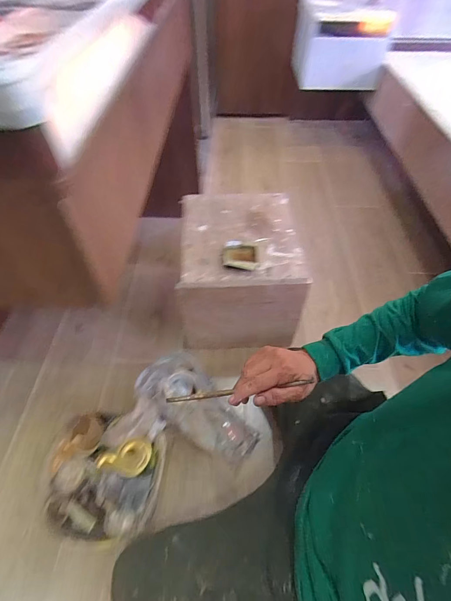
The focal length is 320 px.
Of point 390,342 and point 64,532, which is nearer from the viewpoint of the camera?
point 390,342

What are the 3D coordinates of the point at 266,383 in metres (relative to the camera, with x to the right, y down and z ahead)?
(0.054, 0.109, 0.418)

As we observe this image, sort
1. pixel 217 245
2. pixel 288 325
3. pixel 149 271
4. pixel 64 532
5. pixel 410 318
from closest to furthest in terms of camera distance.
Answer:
1. pixel 410 318
2. pixel 64 532
3. pixel 217 245
4. pixel 288 325
5. pixel 149 271

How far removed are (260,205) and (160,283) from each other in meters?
0.510

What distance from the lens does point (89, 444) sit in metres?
0.743

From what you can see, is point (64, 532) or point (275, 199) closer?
point (64, 532)

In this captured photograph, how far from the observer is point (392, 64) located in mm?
1777

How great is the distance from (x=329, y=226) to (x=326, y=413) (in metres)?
1.010

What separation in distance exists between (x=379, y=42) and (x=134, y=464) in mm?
2162

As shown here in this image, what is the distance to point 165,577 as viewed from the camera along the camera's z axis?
51.2cm

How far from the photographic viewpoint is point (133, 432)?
2.385ft

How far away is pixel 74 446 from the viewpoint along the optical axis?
0.730m

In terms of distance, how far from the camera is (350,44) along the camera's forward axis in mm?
1537

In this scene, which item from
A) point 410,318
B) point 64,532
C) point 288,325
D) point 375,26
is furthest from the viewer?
point 375,26

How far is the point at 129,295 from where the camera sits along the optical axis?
116.8 cm

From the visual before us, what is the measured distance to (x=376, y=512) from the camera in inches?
13.54

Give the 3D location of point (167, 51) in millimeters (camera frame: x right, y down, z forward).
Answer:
(-148, -640, 818)

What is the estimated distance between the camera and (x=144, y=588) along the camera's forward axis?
0.516 m

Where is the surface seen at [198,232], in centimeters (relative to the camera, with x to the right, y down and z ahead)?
(-7.2, -18.4, 85.7)

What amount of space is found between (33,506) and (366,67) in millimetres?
2290

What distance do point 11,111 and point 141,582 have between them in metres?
0.669

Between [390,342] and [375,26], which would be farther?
[375,26]

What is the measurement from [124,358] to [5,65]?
86.2 cm
